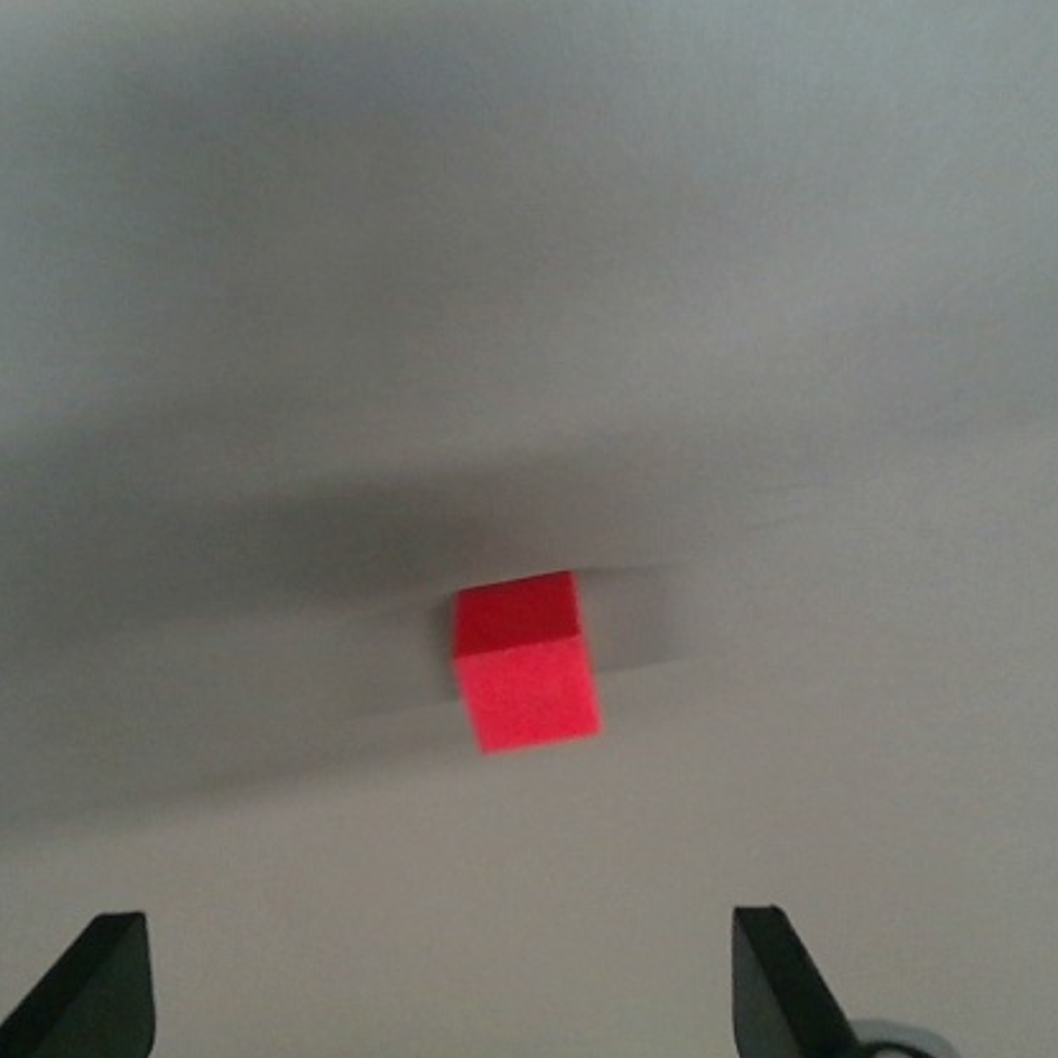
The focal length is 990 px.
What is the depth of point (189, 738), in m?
0.323
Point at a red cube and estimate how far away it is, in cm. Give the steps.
Location: (521, 661)
Edge pixels: (507, 581), (537, 742)
Apparent span = √((537 - 507)² + (742 - 581)²) = 164 px
Real span ≈ 4.7 cm
Depth = focal length · real span / apparent span = 990 · 4.7 / 164 = 28.4 cm
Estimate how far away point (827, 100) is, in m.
0.227
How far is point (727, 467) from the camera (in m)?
0.274
